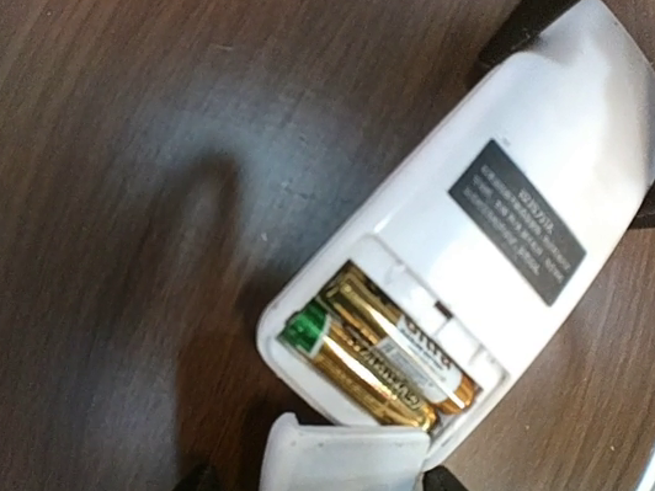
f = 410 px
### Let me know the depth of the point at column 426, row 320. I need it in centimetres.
8.2cm

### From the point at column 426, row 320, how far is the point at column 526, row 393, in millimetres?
50mm

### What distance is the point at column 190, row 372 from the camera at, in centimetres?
9.2cm

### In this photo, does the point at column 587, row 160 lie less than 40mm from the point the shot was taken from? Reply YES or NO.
NO

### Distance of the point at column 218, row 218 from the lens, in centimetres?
9.4cm

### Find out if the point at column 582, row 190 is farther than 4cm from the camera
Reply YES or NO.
YES

